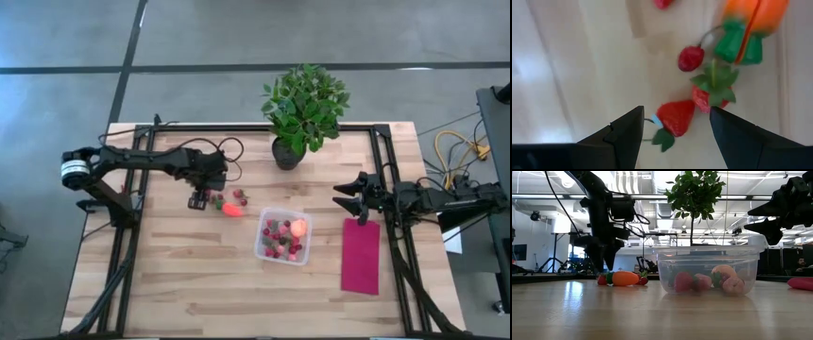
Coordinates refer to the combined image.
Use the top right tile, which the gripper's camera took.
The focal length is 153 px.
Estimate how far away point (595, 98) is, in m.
0.169
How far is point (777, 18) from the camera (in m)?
0.101
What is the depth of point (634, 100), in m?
0.163
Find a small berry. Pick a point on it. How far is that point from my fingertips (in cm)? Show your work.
Where the fingertips would meet: at (678, 112), depth ≈ 11.0 cm
Small berry: at (690, 58), depth ≈ 13.1 cm
Forward = object depth − fingertip depth = 13.1 − 11.0 = 2.1 cm
Right of the fingertips ≈ 1.3 cm
Down from the fingertips ≈ -4.3 cm
Straight-line distance = √(forward² + right² + down²) = √(2.1² + 1.3² + (-4.3)²) = 5.0 cm
